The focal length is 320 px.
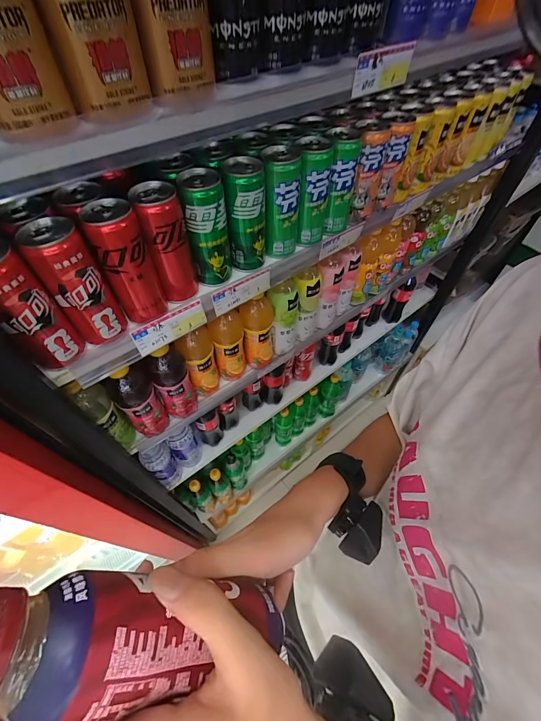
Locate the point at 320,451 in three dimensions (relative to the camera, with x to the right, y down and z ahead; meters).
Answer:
(0.251, 0.462, 1.606)

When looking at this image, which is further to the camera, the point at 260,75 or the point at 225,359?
the point at 225,359

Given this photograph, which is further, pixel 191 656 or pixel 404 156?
pixel 404 156

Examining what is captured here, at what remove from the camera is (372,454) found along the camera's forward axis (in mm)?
398

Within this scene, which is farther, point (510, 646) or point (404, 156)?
point (404, 156)

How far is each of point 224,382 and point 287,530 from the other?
45.6 cm

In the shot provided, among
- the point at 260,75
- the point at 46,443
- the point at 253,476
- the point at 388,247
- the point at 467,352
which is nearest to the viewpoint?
the point at 467,352

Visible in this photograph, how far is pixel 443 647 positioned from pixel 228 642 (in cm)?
17.8

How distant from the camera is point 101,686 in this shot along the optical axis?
127 millimetres

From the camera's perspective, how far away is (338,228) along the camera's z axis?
0.548m

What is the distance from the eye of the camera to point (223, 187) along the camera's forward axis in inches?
15.88

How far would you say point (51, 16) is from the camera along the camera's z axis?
227 mm

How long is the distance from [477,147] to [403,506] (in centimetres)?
74.1

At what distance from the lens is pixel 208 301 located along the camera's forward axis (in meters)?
0.465

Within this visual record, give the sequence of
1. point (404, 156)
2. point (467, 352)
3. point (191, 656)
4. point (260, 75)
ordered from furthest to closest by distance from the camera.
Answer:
point (404, 156) → point (260, 75) → point (467, 352) → point (191, 656)

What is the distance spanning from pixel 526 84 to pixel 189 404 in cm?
89.6

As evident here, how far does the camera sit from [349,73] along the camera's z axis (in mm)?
364

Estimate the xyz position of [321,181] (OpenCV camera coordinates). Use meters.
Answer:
(0.073, -0.255, 0.454)

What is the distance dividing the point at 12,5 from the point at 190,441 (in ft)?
2.310

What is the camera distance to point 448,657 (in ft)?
0.727

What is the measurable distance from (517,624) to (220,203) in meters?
0.450

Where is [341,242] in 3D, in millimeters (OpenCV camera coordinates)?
(127, -210, 565)

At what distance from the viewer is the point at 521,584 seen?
180mm
